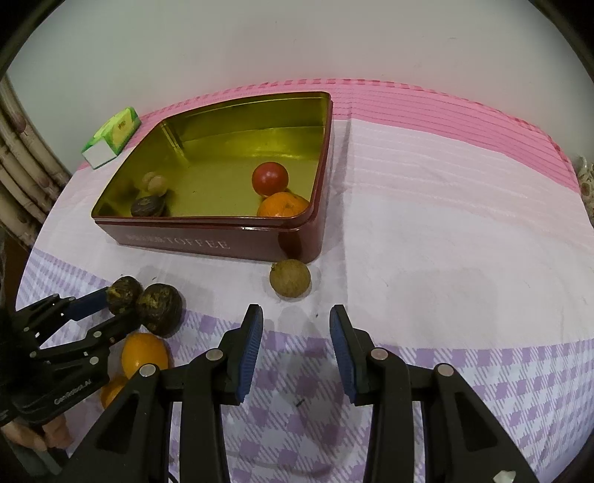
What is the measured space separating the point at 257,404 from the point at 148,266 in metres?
0.156

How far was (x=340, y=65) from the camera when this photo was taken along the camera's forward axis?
29.3cm

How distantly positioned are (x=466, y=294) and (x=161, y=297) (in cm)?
22.2

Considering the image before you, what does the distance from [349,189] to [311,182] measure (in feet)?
0.117

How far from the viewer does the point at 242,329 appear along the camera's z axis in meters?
0.096

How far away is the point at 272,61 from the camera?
12.02 inches

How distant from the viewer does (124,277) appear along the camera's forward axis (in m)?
0.161

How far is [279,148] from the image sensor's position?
23.2 cm

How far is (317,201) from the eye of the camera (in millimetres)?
131

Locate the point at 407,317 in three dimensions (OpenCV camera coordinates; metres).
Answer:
(0.073, 0.042, 0.134)

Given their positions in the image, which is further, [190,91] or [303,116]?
[190,91]

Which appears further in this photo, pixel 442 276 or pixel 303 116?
pixel 303 116

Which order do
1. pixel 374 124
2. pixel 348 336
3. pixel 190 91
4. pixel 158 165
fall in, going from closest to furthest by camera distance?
pixel 348 336 < pixel 374 124 < pixel 158 165 < pixel 190 91

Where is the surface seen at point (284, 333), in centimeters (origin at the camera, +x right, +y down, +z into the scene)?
(-0.8, 5.2, 14.2)

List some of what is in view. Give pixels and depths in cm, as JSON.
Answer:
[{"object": "loose longan", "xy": [290, 282], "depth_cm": 13.7}, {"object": "dark fruit", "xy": [147, 206], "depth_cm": 19.2}, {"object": "dark red toffee tin", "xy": [208, 219], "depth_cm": 13.2}, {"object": "orange", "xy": [284, 205], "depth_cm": 14.5}]

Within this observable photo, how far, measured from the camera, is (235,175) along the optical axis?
22.2 centimetres

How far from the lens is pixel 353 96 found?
280mm

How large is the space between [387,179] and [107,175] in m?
0.459
